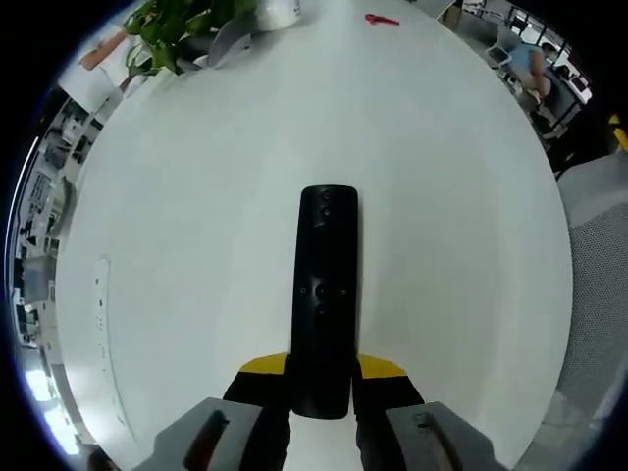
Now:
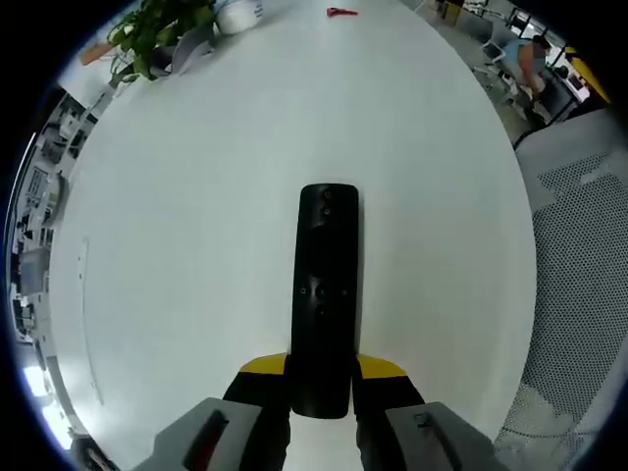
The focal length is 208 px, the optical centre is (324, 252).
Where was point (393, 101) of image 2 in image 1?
[479, 134]
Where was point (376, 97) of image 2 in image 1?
[465, 128]
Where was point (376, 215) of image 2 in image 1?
[490, 251]
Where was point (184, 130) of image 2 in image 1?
[254, 133]
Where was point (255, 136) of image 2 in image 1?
[368, 155]
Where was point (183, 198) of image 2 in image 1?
[279, 222]
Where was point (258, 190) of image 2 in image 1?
[392, 222]
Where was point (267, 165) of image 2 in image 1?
[394, 193]
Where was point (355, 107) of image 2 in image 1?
[454, 138]
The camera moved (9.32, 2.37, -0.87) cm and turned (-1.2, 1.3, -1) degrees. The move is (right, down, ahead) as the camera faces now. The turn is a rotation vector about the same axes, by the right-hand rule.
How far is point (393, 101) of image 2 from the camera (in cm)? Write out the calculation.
Match in image 1: (479, 134)
Lens distortion: too large to triangulate
Estimated depth ≈ 15.5 cm
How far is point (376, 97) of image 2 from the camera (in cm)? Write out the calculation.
Match in image 1: (465, 128)
Lens distortion: too large to triangulate
Estimated depth ≈ 15.6 cm
